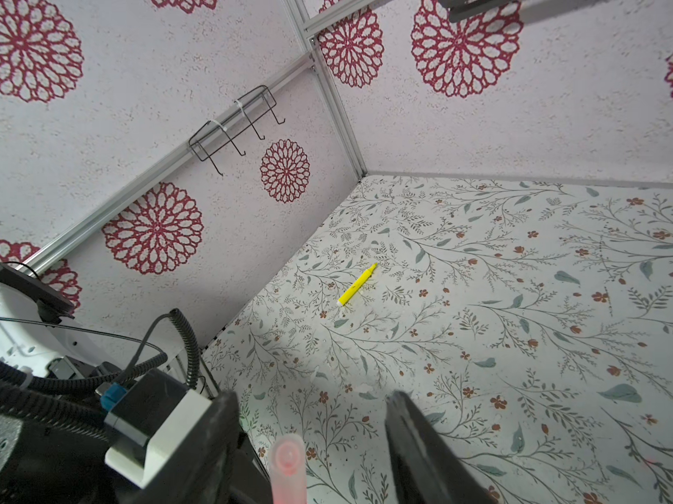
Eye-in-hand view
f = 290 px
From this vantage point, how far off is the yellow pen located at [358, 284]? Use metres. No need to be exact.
0.61m

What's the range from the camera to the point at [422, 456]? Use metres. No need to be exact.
0.07m

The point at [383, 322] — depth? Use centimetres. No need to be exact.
54cm

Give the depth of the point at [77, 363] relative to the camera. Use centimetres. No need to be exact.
25cm

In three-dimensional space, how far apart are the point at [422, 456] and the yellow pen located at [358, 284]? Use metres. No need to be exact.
0.55m

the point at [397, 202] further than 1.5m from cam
no

